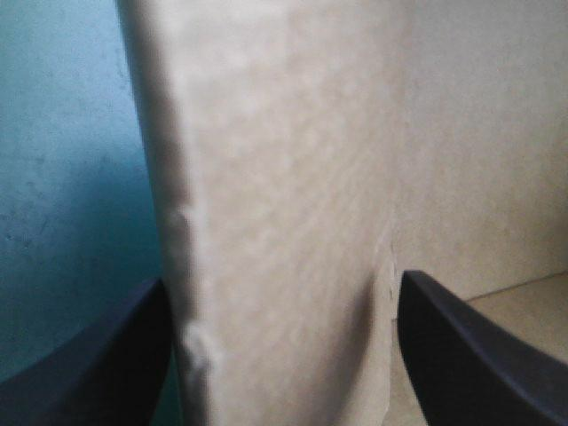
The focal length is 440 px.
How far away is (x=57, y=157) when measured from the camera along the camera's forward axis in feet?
0.847

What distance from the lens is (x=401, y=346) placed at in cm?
11.8

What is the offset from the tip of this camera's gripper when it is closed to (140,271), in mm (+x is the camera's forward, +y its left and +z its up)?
(150, 87, -18)

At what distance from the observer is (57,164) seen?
258mm

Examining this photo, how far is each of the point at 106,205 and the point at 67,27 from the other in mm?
112

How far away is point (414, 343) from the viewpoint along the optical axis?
10.7cm

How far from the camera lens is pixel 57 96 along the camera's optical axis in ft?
0.864

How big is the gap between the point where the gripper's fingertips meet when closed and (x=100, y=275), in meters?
0.177

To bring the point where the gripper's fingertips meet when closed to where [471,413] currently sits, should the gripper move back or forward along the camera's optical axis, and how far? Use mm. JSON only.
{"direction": "back", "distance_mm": 40}

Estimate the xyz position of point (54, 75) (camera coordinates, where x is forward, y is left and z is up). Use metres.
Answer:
(0.264, 0.135, 0.069)

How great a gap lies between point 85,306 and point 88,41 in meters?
0.162

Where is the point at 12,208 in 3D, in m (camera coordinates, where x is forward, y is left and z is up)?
(0.245, 0.147, -0.009)

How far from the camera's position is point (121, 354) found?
0.284ft

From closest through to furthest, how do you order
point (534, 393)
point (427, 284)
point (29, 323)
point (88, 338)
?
point (534, 393), point (88, 338), point (427, 284), point (29, 323)

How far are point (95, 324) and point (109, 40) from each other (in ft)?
0.785

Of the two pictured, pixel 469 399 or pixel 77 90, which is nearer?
pixel 469 399

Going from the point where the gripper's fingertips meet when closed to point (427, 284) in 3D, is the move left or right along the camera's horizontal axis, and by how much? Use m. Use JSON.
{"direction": "right", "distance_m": 0.034}

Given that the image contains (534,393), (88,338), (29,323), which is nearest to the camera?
(534,393)

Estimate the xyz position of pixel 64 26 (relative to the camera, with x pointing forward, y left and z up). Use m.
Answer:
(0.271, 0.132, 0.101)

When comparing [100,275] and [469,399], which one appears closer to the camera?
[469,399]

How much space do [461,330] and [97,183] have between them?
0.769 feet

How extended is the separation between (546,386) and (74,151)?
0.261 metres

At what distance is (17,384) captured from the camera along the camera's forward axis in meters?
0.070

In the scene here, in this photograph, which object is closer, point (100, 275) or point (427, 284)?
point (427, 284)

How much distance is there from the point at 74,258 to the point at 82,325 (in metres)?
0.038

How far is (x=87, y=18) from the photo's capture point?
27.8 centimetres

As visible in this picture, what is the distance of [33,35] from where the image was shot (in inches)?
10.33
